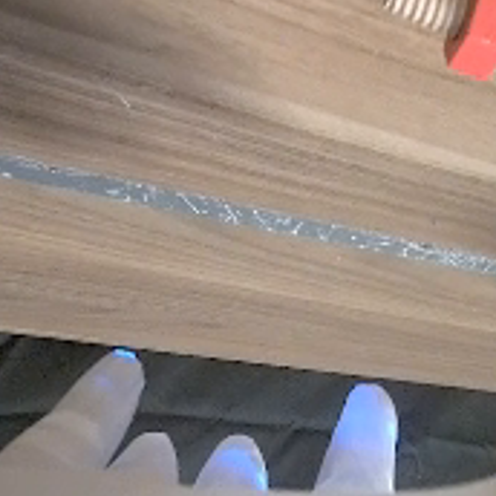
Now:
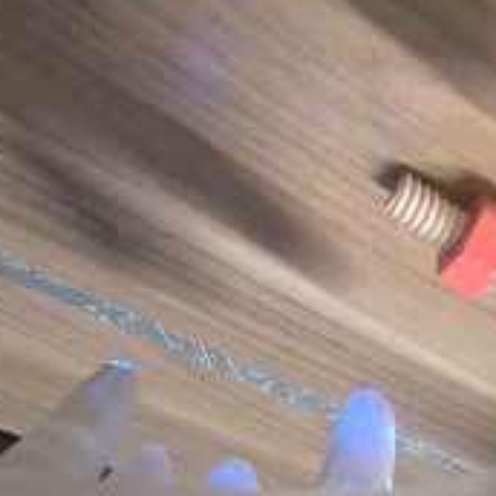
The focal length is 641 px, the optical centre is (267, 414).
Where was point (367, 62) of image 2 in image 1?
out of view
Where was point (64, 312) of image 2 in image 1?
[89, 203]
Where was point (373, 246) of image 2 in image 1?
[378, 52]
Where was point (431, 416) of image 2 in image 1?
[458, 220]
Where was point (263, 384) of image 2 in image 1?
[291, 230]
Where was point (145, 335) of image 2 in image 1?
[170, 207]
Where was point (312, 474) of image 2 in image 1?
[353, 311]
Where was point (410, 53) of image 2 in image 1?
out of view
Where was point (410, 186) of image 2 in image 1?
out of view
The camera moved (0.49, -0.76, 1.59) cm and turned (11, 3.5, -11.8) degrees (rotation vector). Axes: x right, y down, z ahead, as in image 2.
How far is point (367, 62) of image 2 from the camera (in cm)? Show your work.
In image 1: out of view, so can't triangulate
Depth by eye ~ 14.8 cm
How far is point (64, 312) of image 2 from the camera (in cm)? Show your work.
In image 1: (89, 203)
Lens distortion: small, but non-square pixels can throw off triangulation
Depth by eye ~ 29.5 cm
